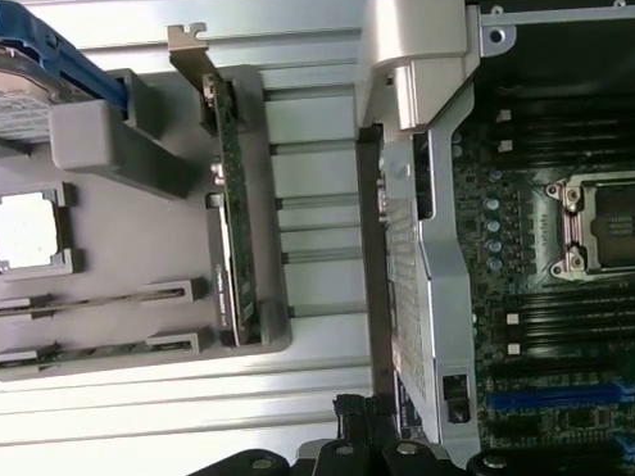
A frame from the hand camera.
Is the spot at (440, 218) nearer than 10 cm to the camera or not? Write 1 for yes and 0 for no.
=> 0
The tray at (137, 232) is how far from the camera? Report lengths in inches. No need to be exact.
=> 14 in
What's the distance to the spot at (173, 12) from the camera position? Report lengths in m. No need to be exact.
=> 0.38 m
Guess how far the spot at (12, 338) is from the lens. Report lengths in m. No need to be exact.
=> 0.37 m
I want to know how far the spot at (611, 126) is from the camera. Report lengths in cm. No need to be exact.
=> 34 cm
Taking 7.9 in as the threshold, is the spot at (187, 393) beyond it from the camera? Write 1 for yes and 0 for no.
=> 1
